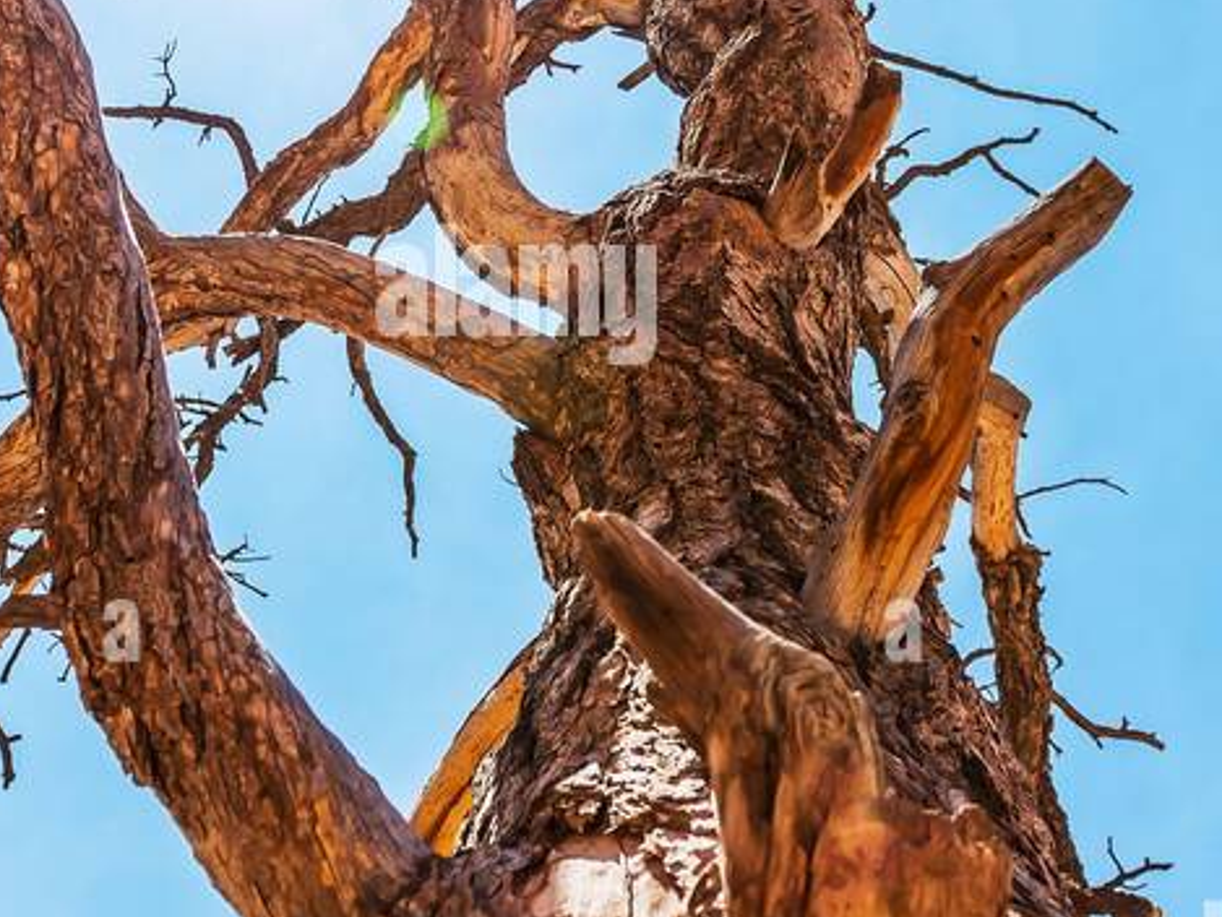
The gnarled knot on trunk near (806, 795) lies at roughly one hundred thirty-seven centimetres from the camera.
The estimated depth of the spot at (175, 647) from the camera is one hundred seventy centimetres.
The thick tree branch near (947, 399) sits one hundred sixty-eight centimetres from the camera.
The camera sees the spot at (118, 610) at a depth of one hundred seventy centimetres.
In camera coordinates, the spot at (272, 863) has a depth of one hundred seventy centimetres.
